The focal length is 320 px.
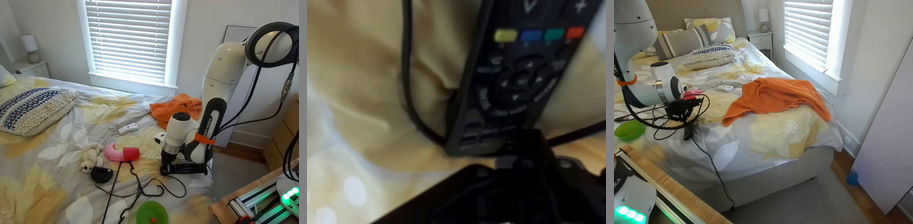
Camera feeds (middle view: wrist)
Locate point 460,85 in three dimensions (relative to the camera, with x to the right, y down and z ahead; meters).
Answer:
(0.002, -0.010, 0.123)

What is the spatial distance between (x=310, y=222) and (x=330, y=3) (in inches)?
4.41

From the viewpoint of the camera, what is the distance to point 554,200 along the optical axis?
0.316 ft

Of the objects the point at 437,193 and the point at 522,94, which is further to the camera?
the point at 522,94

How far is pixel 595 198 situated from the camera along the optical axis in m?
0.10

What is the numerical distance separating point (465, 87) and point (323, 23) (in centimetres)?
5.7

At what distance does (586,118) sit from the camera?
0.462 feet

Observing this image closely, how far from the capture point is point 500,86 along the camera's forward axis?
0.12 meters

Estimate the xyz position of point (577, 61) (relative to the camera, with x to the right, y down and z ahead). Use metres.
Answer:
(0.048, -0.020, 0.127)

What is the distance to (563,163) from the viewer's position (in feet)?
0.41

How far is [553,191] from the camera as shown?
110 millimetres

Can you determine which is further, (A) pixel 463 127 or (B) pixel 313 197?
(B) pixel 313 197

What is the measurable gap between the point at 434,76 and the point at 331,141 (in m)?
0.06

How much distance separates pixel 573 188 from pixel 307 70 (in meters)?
0.11

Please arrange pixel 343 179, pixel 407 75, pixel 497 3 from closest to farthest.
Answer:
pixel 497 3
pixel 407 75
pixel 343 179

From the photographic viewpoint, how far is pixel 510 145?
14.9 centimetres

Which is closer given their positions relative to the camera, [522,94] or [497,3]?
[497,3]

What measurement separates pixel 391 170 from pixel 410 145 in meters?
0.02

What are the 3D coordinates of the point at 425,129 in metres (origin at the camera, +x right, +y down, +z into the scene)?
(-0.013, 0.008, 0.140)

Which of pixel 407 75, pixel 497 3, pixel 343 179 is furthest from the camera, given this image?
pixel 343 179

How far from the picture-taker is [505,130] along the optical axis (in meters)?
0.14

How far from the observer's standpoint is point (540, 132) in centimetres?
14.8

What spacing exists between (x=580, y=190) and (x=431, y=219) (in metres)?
0.05
